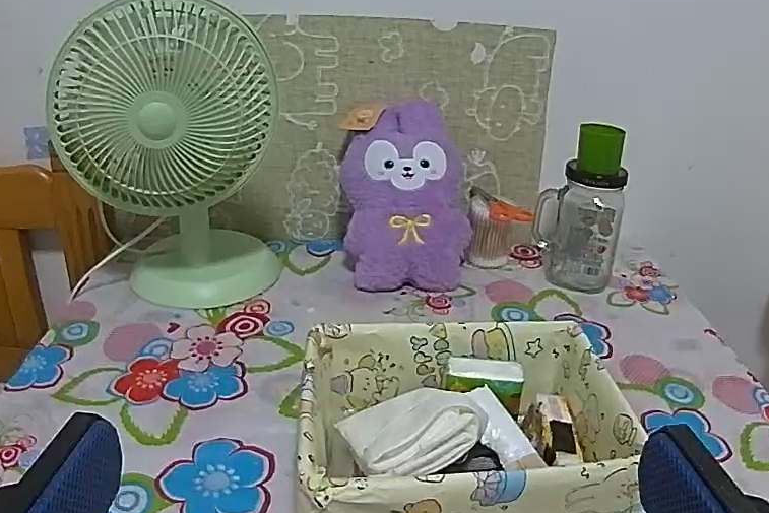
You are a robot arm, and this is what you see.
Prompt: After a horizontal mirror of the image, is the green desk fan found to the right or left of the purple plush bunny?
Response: right

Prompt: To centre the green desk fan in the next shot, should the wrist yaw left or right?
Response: left

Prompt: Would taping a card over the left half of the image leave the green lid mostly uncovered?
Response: yes

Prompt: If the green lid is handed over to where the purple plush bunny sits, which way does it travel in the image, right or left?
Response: left

